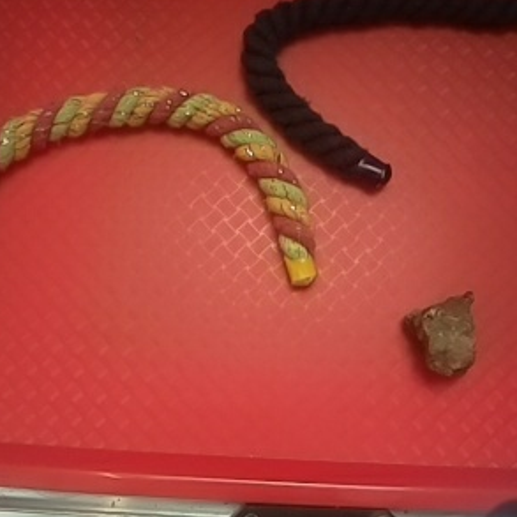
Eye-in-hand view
What's the distance from my viewpoint to the rock, in millimeters? Answer: 257 mm
Checking: how far is the tray from my camera right now, in millimeters? Answer: 281 mm
For a two-finger grasp, how wide is the rock, in millimeters? Answer: 28 mm
